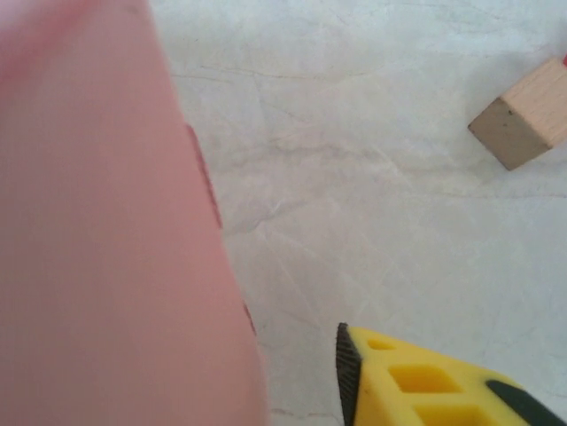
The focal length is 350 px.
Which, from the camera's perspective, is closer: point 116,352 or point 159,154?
point 116,352

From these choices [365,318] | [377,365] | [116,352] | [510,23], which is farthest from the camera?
[510,23]

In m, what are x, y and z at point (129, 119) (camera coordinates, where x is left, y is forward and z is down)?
(0.072, 0.168, -0.046)

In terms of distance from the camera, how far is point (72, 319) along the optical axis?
138 mm

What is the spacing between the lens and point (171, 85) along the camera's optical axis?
0.19 meters

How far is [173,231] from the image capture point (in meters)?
0.16

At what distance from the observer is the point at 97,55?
0.575 ft

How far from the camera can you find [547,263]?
0.16 metres

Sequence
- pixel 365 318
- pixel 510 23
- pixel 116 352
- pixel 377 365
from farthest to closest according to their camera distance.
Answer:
pixel 510 23 > pixel 365 318 > pixel 116 352 > pixel 377 365

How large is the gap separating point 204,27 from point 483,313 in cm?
20.3

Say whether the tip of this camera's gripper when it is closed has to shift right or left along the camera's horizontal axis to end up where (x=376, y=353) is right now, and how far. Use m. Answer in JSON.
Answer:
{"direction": "right", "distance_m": 0.019}

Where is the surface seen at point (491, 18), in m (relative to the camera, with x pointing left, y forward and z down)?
(-0.112, 0.182, -0.103)

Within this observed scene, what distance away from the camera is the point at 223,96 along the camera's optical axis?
0.18 m

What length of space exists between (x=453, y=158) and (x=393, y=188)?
33mm

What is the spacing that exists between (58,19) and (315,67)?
137mm

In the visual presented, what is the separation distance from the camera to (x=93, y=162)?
157 millimetres

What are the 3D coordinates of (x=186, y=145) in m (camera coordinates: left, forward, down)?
(0.047, 0.175, -0.035)

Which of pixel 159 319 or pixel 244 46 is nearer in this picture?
pixel 159 319

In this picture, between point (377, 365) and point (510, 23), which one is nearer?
point (377, 365)

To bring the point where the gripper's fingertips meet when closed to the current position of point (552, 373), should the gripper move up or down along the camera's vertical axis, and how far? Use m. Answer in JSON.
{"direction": "down", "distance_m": 0.033}

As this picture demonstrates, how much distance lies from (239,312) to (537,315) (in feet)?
0.44

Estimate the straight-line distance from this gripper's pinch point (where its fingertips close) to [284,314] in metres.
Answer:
0.07

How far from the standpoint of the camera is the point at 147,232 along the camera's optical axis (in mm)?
153

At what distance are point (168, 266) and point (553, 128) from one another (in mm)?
168

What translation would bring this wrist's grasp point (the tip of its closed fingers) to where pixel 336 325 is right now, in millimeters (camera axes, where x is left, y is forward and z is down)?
(-24, 65, 15)

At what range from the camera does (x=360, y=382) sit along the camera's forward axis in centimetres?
7.0
